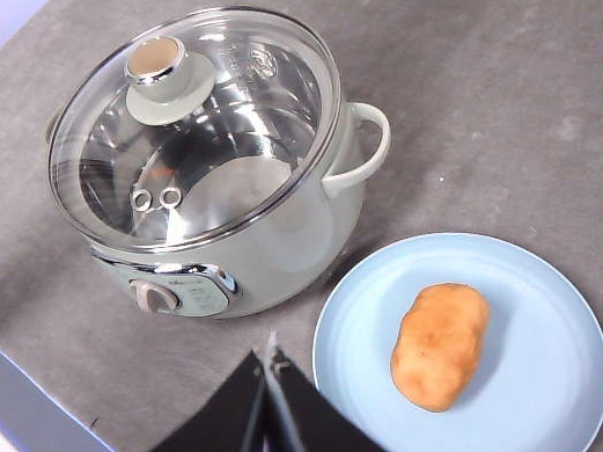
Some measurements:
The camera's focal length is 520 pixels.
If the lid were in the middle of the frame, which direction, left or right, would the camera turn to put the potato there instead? right
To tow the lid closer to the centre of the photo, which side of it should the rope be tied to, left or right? right
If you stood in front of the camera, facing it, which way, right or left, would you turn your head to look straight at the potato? left
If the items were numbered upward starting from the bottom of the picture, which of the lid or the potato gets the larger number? the lid
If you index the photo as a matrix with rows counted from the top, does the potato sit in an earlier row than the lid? no
